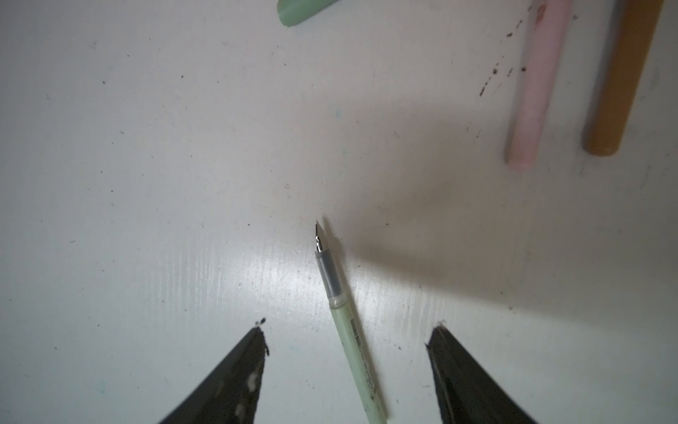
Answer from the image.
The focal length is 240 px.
* **sideways move to the brown pen at (x=620, y=80):** right by 11.9 centimetres
* **the green pen at (x=360, y=364) offset from gripper (L/R):** right by 0.9 centimetres
* **the brown pen at (x=620, y=80) along-axis offset from the gripper tips:** 5.1 centimetres
* **the pink pen at (x=531, y=91) side relative to gripper (left/right):** right
* **viewer distance to the green pen at (x=360, y=364):** 14.2 centimetres
